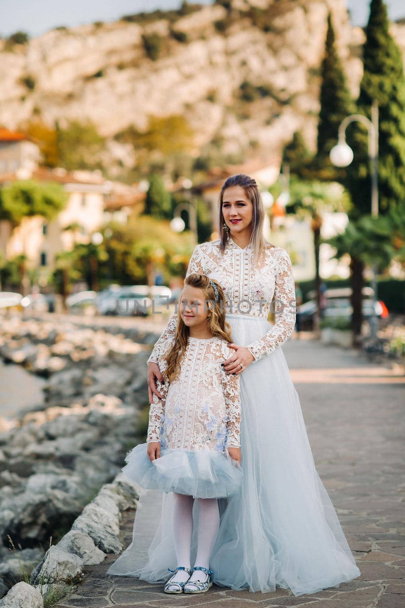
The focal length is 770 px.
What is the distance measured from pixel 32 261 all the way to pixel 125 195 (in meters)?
13.7

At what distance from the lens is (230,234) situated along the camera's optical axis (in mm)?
4257

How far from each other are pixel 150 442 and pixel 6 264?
55.3 meters

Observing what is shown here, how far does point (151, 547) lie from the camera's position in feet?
13.9

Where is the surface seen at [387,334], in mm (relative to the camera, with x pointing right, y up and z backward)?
(5876, -971, -24500)

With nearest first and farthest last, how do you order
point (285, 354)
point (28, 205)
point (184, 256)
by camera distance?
1. point (285, 354)
2. point (184, 256)
3. point (28, 205)

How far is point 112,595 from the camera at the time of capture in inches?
152

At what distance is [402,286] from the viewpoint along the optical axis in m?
31.9

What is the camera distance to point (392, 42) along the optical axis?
25.0m

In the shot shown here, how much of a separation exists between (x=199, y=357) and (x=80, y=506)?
12.5 ft

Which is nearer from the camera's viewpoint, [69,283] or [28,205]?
[69,283]

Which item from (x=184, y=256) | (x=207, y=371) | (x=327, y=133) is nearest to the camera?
(x=207, y=371)

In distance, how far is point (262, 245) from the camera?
4167mm

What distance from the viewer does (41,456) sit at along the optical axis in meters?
11.4

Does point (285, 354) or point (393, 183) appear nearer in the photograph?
point (285, 354)

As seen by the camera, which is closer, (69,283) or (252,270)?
(252,270)

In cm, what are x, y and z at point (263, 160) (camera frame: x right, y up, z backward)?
(501, 1174, -6327)

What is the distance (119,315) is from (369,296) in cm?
1730

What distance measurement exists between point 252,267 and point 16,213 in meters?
60.9

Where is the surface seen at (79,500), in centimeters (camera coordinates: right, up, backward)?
(-120, -191, -748)

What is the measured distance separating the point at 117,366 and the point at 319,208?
1084 cm

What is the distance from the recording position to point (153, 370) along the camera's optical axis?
13.4 ft

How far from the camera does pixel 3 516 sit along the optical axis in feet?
24.5
